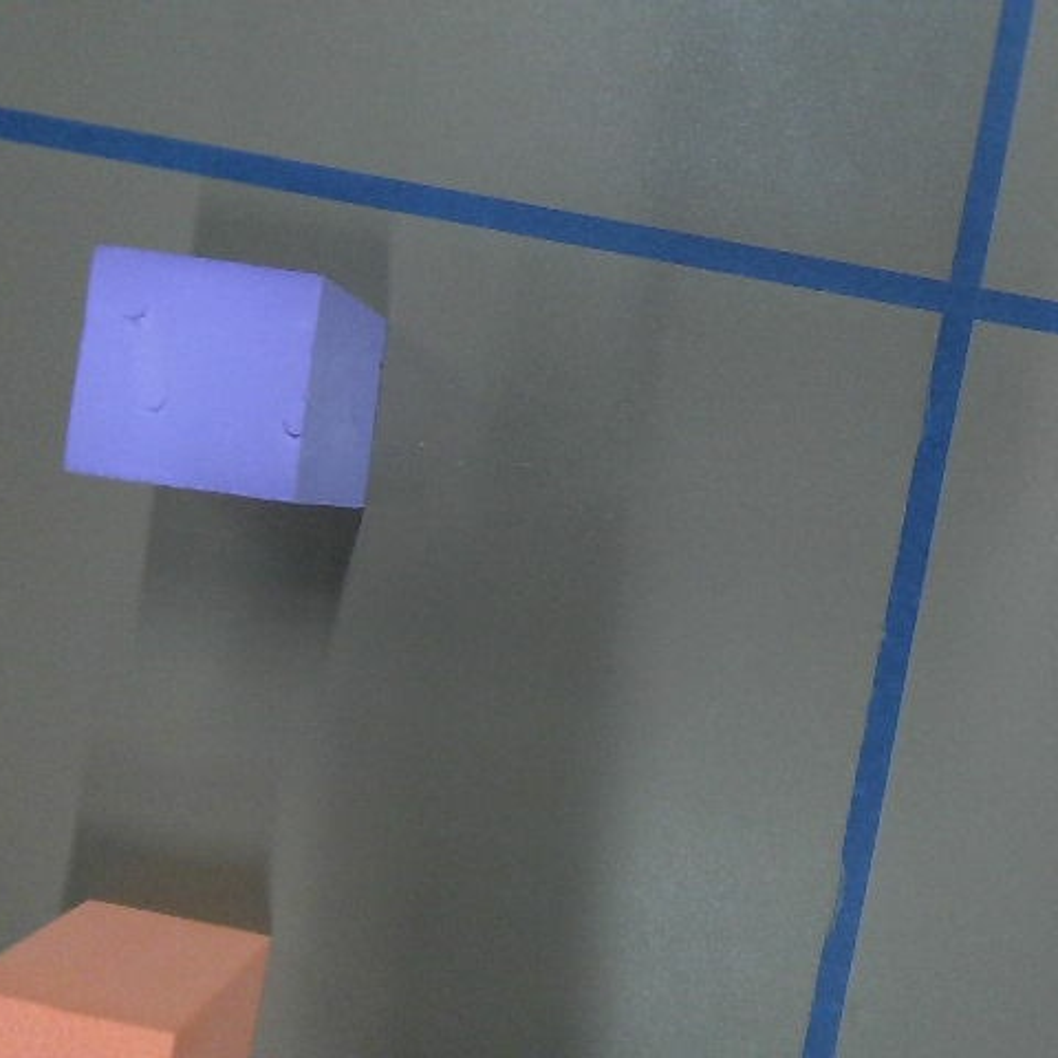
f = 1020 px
the purple block_width (centimeters) ... 8
